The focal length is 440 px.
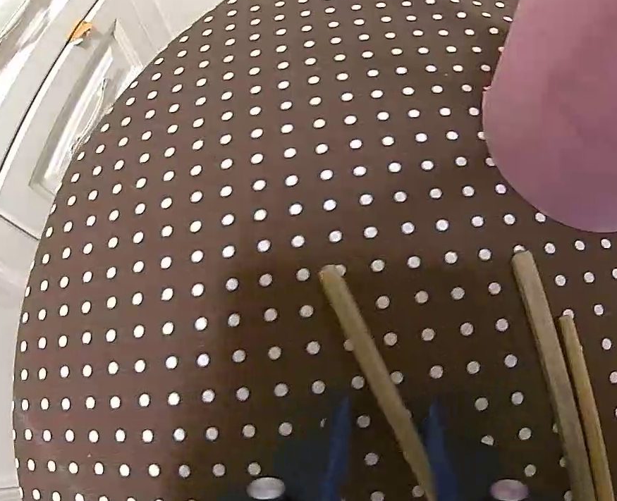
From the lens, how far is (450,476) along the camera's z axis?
7.3cm

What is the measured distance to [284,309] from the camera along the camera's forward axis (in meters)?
0.133

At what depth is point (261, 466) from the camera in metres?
0.117

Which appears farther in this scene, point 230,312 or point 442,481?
point 230,312

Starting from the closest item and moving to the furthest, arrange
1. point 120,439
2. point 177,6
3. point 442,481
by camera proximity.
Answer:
1. point 442,481
2. point 120,439
3. point 177,6

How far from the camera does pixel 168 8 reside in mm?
715

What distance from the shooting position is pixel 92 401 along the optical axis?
132 mm

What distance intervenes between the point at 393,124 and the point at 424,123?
0.011 meters

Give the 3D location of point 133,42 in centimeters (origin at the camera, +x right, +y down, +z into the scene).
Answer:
(-30.8, -35.4, 63.7)

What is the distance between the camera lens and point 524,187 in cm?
13.1

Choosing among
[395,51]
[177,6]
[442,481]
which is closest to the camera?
[442,481]

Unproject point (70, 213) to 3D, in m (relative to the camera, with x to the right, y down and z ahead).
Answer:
(-0.099, -0.018, 0.161)

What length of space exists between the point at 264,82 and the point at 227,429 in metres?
0.130

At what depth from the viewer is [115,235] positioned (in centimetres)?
15.3

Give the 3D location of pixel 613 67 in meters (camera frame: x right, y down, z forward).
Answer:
(0.065, -0.044, 0.073)

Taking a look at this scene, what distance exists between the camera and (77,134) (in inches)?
21.83

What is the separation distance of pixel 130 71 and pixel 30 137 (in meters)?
0.249

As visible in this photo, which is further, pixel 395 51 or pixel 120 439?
pixel 395 51

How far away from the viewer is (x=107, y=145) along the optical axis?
17.0 cm

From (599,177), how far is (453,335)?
0.065 m

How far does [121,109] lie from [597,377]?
21.5cm

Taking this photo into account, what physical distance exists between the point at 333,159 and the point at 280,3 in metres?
0.101
